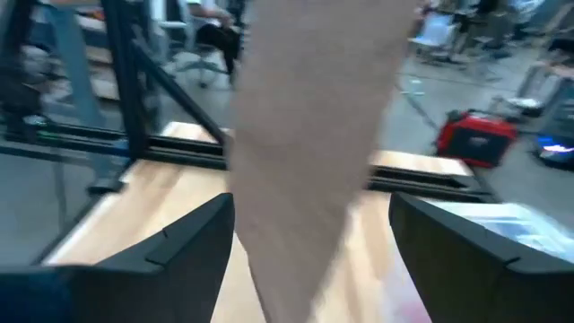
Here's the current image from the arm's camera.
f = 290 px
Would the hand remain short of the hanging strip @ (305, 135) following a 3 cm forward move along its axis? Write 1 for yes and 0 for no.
0

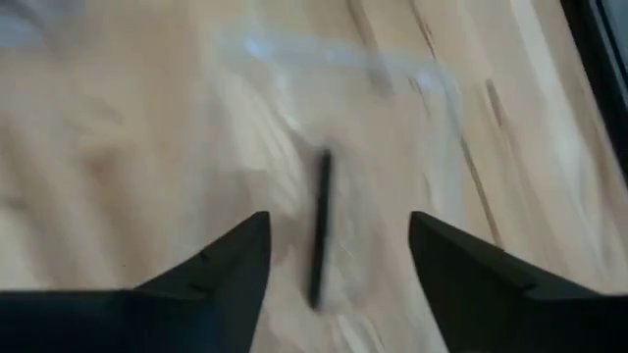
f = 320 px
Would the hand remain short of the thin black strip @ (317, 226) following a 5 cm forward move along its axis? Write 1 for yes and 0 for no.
1

